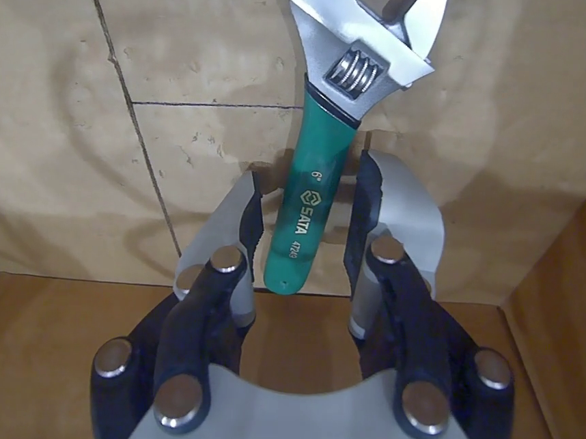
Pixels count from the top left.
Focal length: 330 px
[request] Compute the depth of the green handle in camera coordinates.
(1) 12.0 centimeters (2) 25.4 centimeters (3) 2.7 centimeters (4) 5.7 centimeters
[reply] 1
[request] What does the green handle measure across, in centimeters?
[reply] 1.8 centimeters
